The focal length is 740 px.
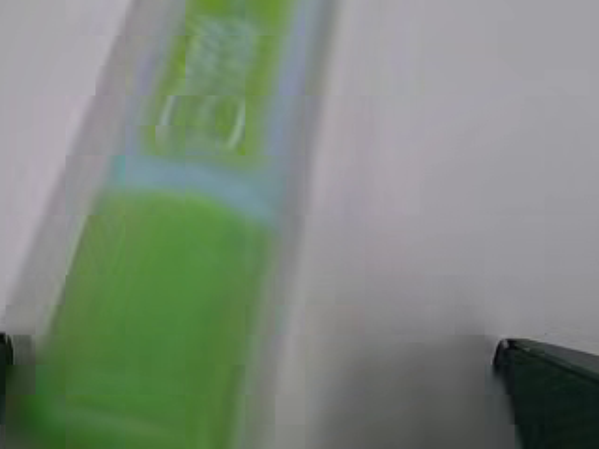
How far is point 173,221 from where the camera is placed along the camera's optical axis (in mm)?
105

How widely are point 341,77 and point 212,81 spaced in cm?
2.8

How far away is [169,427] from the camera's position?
9.3cm

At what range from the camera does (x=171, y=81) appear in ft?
0.40

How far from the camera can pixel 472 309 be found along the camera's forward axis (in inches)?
4.58

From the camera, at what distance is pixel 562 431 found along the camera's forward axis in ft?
0.28

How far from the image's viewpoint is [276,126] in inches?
4.75

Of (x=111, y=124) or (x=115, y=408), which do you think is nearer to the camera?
(x=115, y=408)

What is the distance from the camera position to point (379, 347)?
0.359 ft

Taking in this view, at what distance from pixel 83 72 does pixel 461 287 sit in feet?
0.25

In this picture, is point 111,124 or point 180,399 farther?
point 111,124

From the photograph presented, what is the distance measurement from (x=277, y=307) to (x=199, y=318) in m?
0.01

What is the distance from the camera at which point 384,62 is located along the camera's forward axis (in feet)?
0.47

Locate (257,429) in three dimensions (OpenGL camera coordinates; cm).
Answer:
(-0.6, -2.8, -9.8)

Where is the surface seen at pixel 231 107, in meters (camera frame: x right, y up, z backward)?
(-0.011, 0.018, -0.119)

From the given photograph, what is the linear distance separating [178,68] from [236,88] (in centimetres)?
1.0

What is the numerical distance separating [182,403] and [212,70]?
0.183ft

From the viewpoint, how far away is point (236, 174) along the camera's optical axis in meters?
0.11

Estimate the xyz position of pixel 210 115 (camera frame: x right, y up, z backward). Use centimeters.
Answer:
(-1.4, 1.7, -11.7)

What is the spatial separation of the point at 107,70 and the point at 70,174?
0.083ft
